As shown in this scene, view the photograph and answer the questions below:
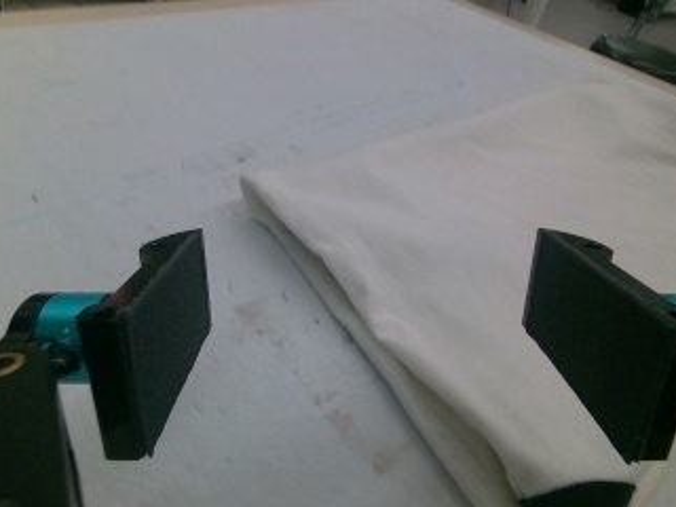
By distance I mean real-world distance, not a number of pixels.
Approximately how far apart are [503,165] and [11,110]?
0.276 meters

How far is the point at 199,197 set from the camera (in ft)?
0.690

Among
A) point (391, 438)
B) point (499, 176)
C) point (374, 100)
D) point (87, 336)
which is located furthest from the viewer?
point (374, 100)

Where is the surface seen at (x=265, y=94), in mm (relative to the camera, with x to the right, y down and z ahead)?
(-48, -104, 298)

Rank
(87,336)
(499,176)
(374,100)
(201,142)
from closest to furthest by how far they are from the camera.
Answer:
1. (87,336)
2. (201,142)
3. (499,176)
4. (374,100)

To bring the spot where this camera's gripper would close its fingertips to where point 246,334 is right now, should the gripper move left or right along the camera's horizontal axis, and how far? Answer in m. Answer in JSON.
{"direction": "left", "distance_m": 0.039}

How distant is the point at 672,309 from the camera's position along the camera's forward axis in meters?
0.072

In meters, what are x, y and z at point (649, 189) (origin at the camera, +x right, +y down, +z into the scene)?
(0.196, -0.040, 0.291)

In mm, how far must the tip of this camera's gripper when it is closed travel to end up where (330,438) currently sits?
56

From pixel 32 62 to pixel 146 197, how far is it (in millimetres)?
157

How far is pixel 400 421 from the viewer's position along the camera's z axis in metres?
0.148

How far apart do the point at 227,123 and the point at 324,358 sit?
16.3 cm

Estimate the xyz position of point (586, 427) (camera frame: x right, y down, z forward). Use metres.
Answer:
(0.084, 0.059, 0.157)

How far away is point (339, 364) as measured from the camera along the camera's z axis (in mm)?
159

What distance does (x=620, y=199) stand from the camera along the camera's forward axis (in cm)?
27.4

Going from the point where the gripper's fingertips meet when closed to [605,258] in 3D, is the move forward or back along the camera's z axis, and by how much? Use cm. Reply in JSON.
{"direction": "back", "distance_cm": 2.3}

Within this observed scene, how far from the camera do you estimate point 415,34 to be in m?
0.441

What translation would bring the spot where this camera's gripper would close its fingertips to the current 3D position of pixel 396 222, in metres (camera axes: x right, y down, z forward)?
(0.021, -0.022, 0.108)

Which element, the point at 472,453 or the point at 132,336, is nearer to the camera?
the point at 132,336

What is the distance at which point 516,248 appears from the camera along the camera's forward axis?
223mm

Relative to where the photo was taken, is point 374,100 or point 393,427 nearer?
point 393,427

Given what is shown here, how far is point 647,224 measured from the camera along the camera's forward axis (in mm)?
259

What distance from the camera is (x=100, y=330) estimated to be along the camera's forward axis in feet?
0.223

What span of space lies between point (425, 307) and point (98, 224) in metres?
0.138

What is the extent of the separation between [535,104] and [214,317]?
1.023 feet

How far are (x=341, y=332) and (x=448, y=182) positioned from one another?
0.415 ft

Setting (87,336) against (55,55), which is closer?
(87,336)
